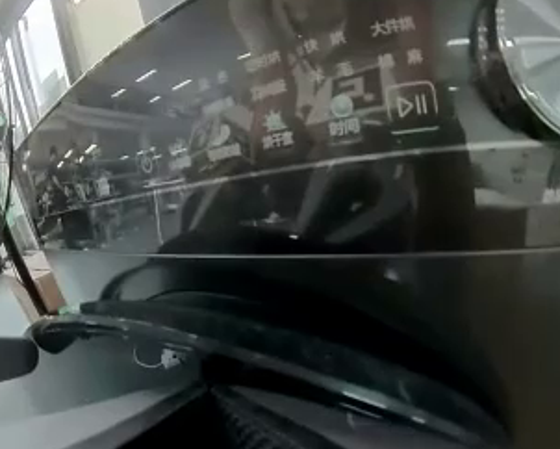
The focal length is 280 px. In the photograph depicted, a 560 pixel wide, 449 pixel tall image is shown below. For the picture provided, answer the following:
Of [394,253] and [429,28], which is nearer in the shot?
[429,28]

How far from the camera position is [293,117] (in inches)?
4.20

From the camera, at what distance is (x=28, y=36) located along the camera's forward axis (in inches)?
57.47

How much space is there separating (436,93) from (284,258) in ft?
0.284

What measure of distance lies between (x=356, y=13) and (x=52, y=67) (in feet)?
7.821

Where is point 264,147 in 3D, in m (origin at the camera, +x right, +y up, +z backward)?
(-0.006, 0.032, -0.115)

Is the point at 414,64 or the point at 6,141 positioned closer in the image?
the point at 414,64

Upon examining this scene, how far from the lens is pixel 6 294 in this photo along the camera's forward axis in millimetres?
1675

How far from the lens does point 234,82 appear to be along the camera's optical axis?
0.110 meters

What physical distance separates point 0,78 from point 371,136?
11.123 ft

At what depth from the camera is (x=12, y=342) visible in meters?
0.097

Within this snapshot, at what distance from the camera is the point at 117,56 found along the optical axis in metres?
0.126

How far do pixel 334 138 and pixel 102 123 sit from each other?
138 mm

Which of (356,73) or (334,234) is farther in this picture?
(334,234)

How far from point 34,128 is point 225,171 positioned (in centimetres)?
21.4

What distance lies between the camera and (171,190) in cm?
14.2

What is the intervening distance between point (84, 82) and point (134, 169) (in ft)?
0.234

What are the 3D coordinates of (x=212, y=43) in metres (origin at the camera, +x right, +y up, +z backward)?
(-0.025, 0.078, -0.107)

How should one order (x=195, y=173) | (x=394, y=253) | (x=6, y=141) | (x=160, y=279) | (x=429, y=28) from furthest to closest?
(x=6, y=141) > (x=160, y=279) > (x=195, y=173) > (x=394, y=253) > (x=429, y=28)

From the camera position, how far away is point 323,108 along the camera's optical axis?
10.2 cm

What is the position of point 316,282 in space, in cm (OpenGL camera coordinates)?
(1.8, -2.7, -13.3)

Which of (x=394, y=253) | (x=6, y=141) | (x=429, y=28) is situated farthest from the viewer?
(x=6, y=141)

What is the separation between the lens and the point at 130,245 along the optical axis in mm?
175
